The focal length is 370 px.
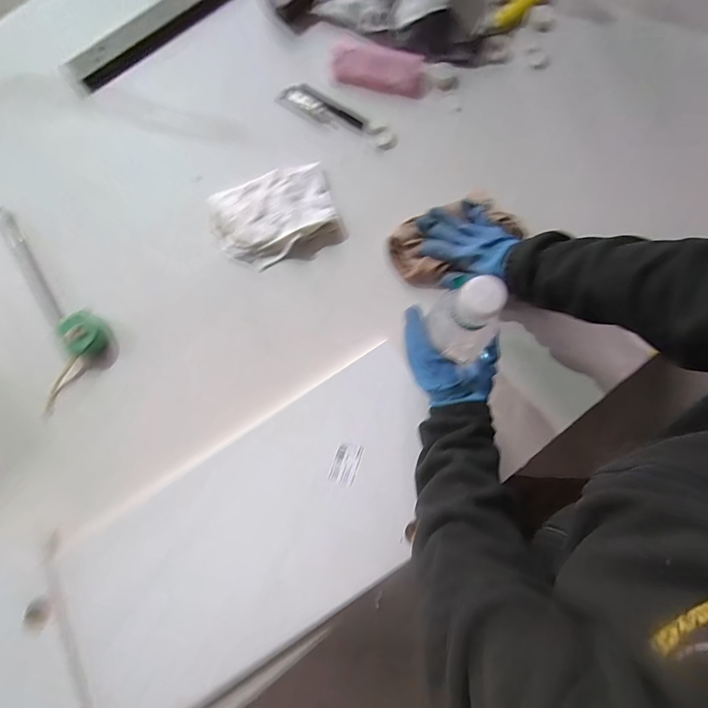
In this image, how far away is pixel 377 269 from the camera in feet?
2.021

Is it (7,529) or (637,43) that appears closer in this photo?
(7,529)

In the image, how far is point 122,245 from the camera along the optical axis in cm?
63.6

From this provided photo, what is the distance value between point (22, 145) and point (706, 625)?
1041 millimetres

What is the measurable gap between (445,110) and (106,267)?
0.655 m

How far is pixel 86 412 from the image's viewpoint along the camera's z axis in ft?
1.986

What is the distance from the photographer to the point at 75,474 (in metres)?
0.582

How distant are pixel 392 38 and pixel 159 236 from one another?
535 millimetres

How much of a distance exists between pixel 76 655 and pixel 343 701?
4.293 ft

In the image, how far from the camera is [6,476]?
0.581m

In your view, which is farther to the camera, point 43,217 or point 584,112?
point 584,112

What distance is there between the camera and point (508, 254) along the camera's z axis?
0.538 meters

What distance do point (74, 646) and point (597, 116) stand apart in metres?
1.305

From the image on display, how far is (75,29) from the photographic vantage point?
0.832 meters

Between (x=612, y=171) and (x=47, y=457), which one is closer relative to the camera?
(x=47, y=457)

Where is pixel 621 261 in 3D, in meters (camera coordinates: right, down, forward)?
(0.290, -0.101, 0.407)

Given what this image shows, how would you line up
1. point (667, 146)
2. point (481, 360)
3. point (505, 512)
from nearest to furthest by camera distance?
point (505, 512) → point (481, 360) → point (667, 146)

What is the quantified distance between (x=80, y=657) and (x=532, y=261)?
32.79 inches

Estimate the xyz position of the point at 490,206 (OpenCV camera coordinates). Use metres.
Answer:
(0.226, -0.244, 0.618)

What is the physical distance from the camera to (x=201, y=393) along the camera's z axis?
2.179 feet

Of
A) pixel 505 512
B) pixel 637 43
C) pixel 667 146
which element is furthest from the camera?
pixel 667 146

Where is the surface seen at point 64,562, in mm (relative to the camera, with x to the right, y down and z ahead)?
(-421, 303, 544)

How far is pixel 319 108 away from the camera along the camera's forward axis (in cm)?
66.0
